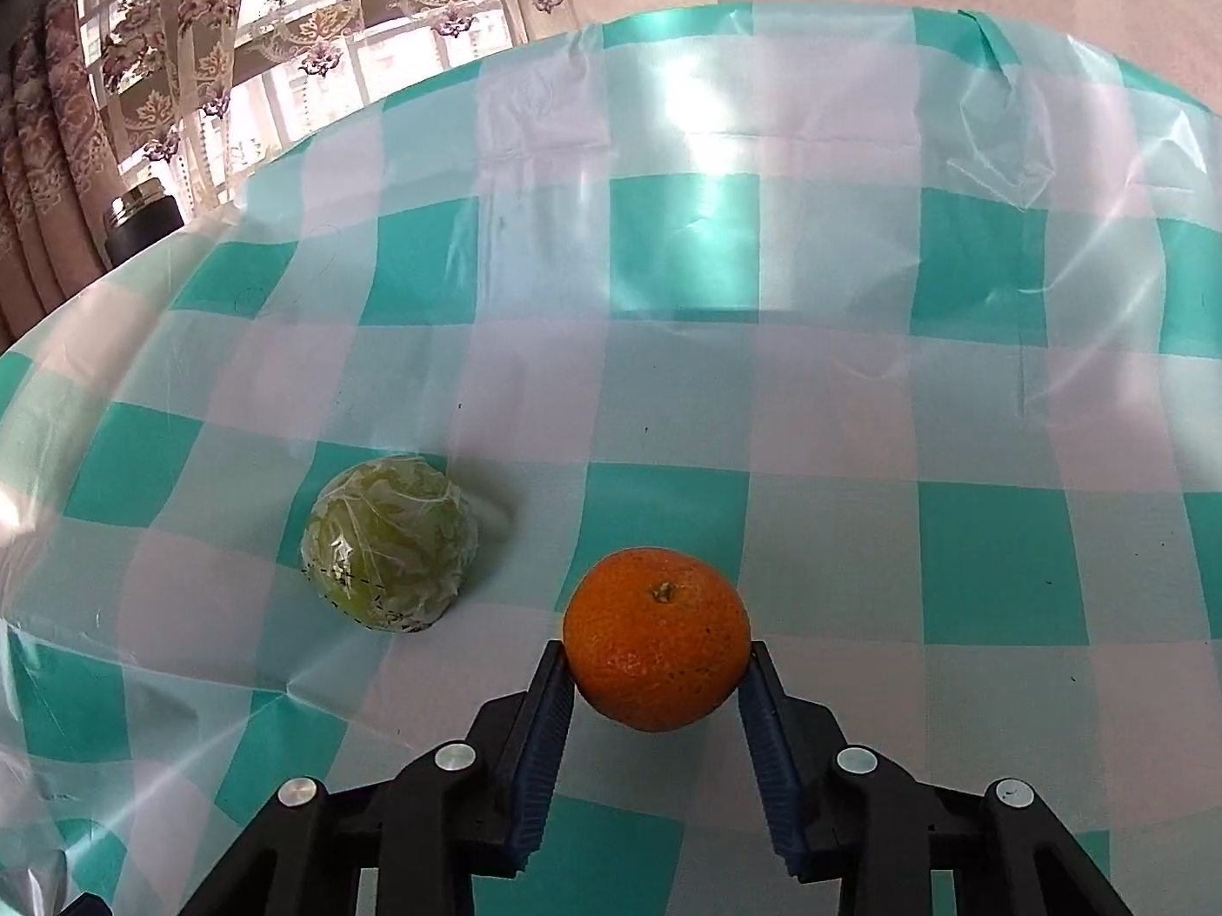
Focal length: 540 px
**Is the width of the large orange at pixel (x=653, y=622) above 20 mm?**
Yes.

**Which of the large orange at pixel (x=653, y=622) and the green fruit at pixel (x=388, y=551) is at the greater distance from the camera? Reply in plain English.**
Looking at the large orange at pixel (x=653, y=622) and the green fruit at pixel (x=388, y=551), the one further back is the green fruit.

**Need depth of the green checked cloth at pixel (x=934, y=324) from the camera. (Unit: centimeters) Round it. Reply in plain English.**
In this image, the depth of the green checked cloth at pixel (x=934, y=324) is roughly 16 cm.

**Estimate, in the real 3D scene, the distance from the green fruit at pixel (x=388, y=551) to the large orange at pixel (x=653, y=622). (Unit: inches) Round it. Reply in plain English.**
A string stretched from the green fruit at pixel (x=388, y=551) to the large orange at pixel (x=653, y=622) would measure 3 in.

